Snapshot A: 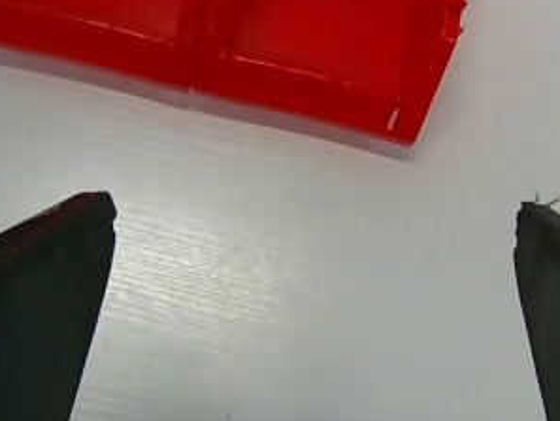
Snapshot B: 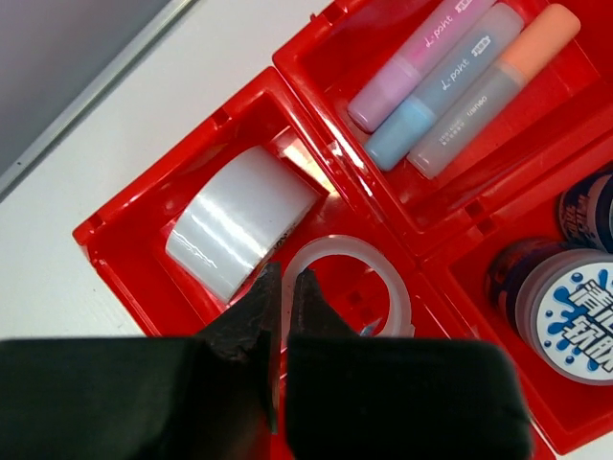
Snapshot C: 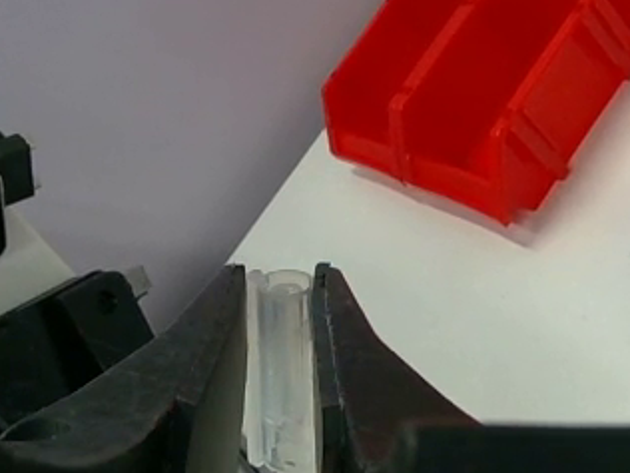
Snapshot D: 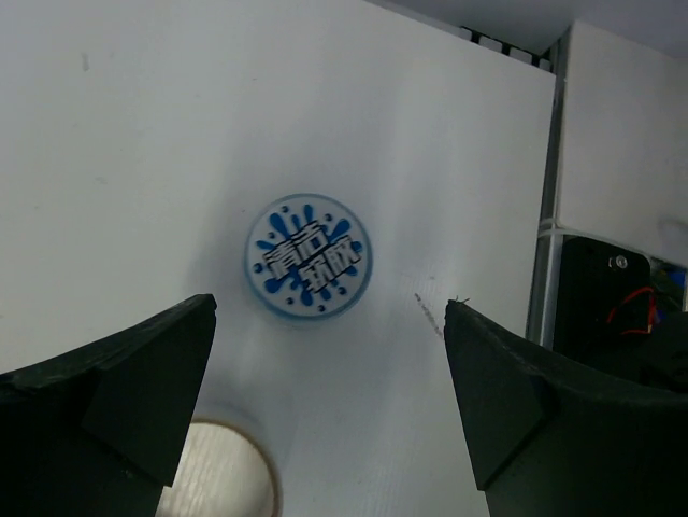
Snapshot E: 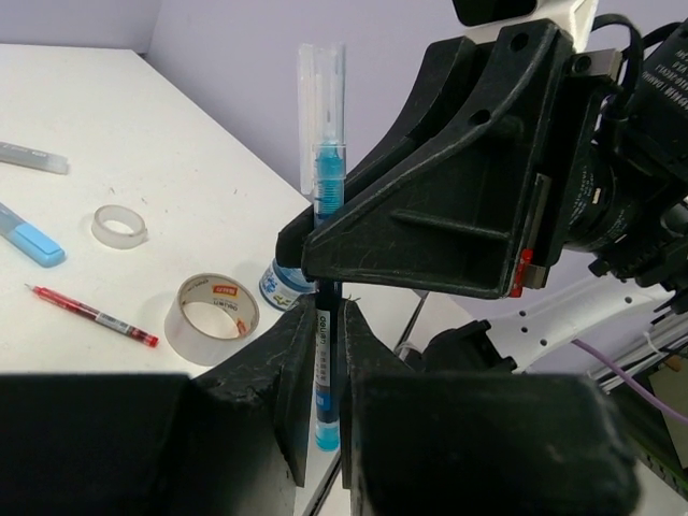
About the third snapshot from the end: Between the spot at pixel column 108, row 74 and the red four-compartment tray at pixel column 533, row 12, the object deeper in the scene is the spot at pixel column 108, row 74.
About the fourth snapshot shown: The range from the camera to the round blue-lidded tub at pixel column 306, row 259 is 20 centimetres.
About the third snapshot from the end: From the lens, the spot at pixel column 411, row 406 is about 8 centimetres away.
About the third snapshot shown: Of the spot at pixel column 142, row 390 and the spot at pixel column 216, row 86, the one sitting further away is the spot at pixel column 216, row 86.
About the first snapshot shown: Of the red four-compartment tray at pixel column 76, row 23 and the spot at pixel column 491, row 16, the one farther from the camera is the spot at pixel column 491, row 16.
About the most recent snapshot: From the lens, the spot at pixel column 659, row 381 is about 288 centimetres away.
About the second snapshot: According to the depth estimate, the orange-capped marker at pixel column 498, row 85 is 22 centimetres from the camera.
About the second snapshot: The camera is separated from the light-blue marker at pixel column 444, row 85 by 22 centimetres.
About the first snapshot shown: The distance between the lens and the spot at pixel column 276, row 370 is 38 centimetres.
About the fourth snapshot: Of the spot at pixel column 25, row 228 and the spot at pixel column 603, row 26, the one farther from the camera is the spot at pixel column 603, row 26.
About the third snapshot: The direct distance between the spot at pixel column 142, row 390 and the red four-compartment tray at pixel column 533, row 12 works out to 57 centimetres.
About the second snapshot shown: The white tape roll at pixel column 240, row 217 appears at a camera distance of 18 centimetres.
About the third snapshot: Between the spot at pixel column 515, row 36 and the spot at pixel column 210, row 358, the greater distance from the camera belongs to the spot at pixel column 515, row 36.
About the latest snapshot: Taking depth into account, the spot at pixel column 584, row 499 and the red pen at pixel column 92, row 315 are 43 centimetres apart.
